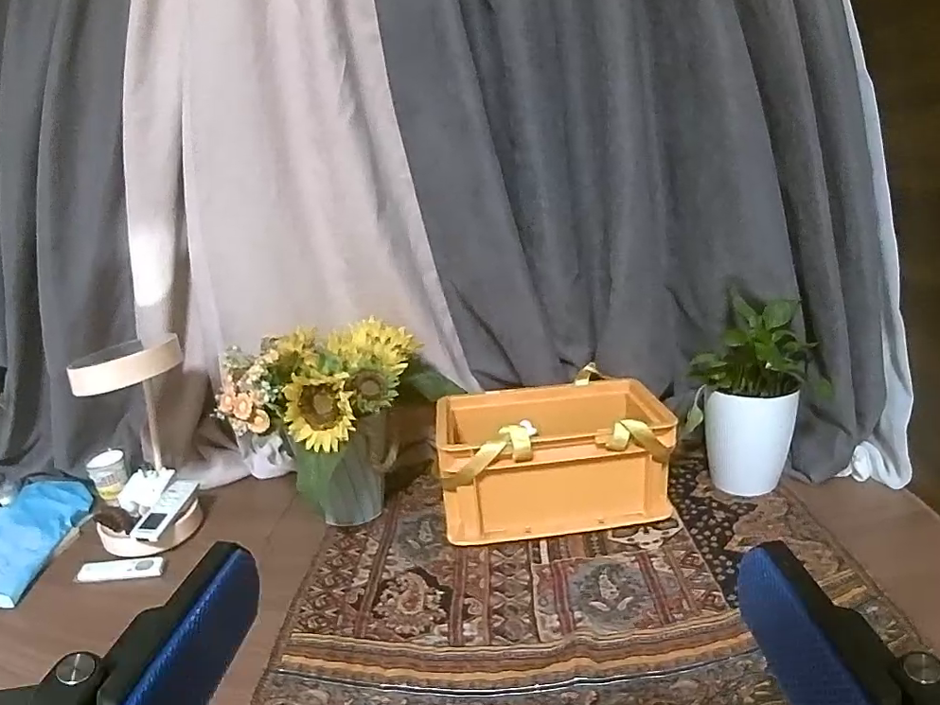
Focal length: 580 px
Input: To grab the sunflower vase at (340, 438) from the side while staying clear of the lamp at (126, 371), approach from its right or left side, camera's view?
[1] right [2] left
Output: 1
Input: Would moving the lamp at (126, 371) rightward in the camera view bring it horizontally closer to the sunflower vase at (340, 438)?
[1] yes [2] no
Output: 1
